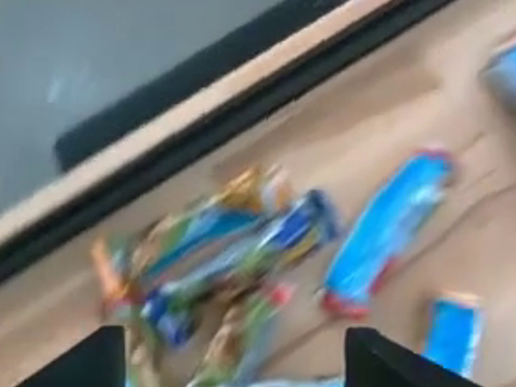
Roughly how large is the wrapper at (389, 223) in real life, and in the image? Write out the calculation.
Physical size ≈ 12.5 cm
Edges: (330, 312), (438, 151)
Size in pixels = √((438 - 330)² + (312 - 151)²) = 194 px
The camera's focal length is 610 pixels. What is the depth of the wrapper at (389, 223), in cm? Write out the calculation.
Distance = focal length × physical size / size in pixels = 610 × 12.5 / 194 = 39.3 cm
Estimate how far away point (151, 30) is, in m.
1.366
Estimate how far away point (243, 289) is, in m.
0.373
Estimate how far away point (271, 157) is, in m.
0.410
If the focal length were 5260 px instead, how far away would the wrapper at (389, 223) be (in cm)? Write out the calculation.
Distance = focal length × physical size / size in pixels = 5260 × 12.5 / 194 = 338.9 cm
